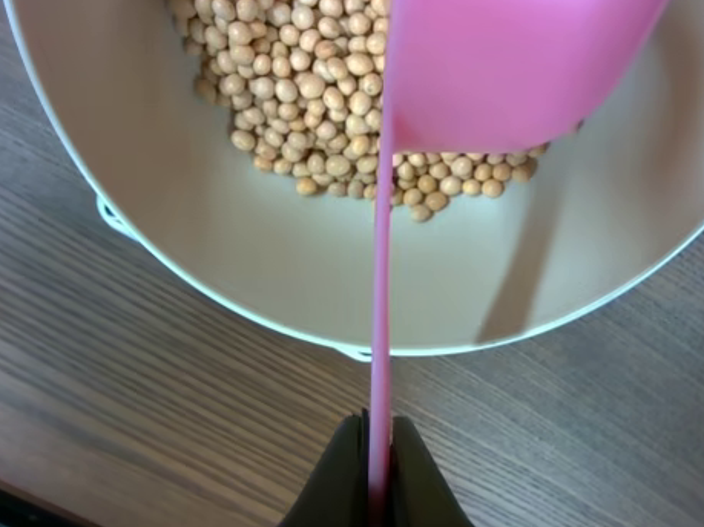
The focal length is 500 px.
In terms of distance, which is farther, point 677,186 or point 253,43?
point 253,43

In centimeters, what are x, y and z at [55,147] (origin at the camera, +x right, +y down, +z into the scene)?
(-13.8, -5.4, 23.8)

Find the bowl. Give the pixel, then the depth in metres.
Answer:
(476, 291), 0.143 metres

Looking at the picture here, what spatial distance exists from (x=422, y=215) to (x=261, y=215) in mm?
55

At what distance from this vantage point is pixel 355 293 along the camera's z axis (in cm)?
15.0

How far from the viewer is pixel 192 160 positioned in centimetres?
15.2

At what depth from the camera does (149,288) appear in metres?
0.264

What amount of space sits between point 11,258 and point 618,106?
29.0 centimetres

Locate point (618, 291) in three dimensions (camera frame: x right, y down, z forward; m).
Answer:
(0.063, 0.007, 0.114)

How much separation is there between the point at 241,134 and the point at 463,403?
0.183 m

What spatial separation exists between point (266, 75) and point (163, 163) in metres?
0.041

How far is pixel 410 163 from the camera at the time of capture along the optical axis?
166 mm

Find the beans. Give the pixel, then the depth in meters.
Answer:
(293, 91), 0.150 meters

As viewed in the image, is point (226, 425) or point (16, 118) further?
point (226, 425)

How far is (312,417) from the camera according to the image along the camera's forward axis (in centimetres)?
28.6

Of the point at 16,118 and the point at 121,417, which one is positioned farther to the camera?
the point at 121,417

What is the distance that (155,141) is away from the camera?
14.3 centimetres

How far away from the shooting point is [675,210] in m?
0.111

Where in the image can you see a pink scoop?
(506, 60)

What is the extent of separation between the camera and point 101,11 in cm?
12.9
